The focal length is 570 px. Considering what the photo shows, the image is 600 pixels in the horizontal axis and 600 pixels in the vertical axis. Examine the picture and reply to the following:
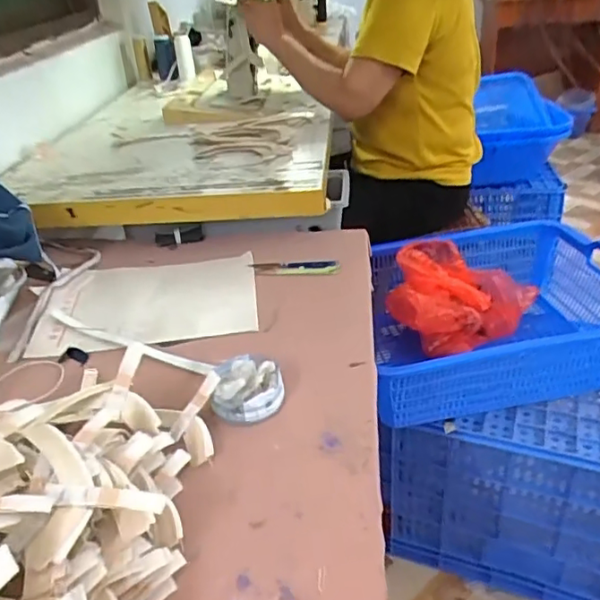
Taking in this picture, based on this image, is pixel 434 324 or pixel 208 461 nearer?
pixel 208 461

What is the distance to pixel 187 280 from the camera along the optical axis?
774 mm

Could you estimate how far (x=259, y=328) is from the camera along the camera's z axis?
65.5 centimetres

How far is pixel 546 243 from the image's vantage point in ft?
3.944

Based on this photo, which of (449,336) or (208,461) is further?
(449,336)

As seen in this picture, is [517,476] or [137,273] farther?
[517,476]

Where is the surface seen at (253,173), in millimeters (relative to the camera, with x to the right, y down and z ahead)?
(-69, -189, 856)

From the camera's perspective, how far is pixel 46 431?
16.60 inches

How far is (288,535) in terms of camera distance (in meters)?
0.428

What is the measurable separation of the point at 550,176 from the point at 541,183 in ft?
0.136

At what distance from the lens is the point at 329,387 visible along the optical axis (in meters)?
0.566

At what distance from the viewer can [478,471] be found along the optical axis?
0.975m

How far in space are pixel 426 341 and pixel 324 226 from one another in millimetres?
322

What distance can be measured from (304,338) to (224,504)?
8.83 inches

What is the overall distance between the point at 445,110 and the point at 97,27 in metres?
0.986

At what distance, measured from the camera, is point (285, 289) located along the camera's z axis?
0.742 meters

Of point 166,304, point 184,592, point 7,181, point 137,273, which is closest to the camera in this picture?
point 184,592

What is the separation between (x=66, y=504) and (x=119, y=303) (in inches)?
15.27

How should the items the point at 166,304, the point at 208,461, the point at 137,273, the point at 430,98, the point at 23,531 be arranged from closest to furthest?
the point at 23,531
the point at 208,461
the point at 166,304
the point at 137,273
the point at 430,98

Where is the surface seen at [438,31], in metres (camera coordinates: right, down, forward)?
(0.226, -0.438, 0.938)

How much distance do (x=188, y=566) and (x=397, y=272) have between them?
32.96 inches

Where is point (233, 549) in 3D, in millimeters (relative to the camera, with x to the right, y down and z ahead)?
(-49, 183, 421)

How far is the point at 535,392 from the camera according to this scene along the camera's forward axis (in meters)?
0.959
